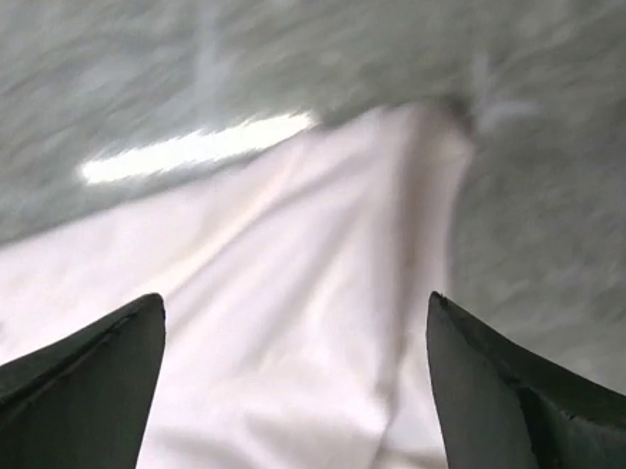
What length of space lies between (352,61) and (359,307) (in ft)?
0.343

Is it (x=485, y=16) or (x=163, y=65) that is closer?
(x=485, y=16)

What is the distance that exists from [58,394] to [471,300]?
0.181 metres

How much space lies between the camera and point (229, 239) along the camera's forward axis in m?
0.254

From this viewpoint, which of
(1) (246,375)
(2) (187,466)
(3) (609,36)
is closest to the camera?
(3) (609,36)

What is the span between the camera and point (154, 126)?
248 millimetres

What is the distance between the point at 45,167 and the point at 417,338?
19.3cm

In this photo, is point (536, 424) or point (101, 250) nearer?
point (536, 424)

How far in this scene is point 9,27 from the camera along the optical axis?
253 millimetres

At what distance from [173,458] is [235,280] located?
0.366ft

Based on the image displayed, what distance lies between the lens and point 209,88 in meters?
0.238

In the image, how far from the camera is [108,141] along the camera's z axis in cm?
25.6

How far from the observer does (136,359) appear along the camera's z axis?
0.414 feet

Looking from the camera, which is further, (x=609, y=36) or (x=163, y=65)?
(x=163, y=65)

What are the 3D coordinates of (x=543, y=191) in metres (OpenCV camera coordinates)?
(0.090, -0.017, 0.217)

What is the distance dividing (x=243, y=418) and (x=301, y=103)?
0.156 m

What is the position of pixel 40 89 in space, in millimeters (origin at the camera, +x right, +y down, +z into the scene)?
(-127, -67, 257)

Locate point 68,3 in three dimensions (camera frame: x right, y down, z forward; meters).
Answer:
(-0.108, -0.102, 0.243)

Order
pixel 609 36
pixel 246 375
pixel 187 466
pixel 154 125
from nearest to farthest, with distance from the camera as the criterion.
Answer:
pixel 609 36 < pixel 154 125 < pixel 246 375 < pixel 187 466

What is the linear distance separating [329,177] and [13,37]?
0.525 feet

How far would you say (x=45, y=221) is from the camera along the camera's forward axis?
274 mm

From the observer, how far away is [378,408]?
25.8cm

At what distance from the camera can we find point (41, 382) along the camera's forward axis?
87 mm
